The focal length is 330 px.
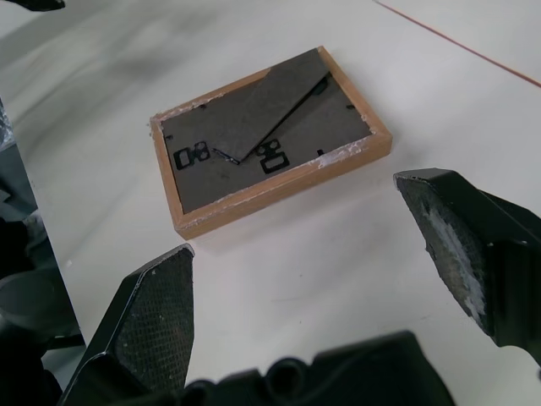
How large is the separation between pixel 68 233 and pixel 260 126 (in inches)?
6.38

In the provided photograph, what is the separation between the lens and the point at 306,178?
0.20 meters

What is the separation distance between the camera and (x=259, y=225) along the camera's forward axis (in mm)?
203

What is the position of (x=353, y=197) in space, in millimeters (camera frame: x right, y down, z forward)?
(53, -3, 202)

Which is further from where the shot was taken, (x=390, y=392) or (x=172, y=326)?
(x=172, y=326)

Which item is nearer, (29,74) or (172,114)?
(172,114)

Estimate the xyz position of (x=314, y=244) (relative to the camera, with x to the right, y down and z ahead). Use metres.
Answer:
(0.028, 0.024, 0.193)

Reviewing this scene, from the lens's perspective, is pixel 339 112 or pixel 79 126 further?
pixel 79 126

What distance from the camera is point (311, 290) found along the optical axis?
18.2cm

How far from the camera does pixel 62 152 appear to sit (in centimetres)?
29.6

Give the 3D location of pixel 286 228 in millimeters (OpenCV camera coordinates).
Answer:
(12, 15, 199)

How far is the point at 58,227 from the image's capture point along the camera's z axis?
0.25 m

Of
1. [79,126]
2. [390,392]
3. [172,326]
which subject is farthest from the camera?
[79,126]

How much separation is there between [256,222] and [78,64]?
11.82 inches

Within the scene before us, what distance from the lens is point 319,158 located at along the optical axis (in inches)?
8.08

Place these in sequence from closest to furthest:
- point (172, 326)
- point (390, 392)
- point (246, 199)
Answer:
1. point (390, 392)
2. point (172, 326)
3. point (246, 199)

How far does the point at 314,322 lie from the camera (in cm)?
17.4

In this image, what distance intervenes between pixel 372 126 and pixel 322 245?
8.1 cm

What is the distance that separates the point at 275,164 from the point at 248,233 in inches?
1.83

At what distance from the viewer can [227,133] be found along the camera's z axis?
0.23 meters

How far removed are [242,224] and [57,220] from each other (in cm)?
15.4

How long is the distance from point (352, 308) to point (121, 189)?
0.19m

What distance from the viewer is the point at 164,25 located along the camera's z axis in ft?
1.17
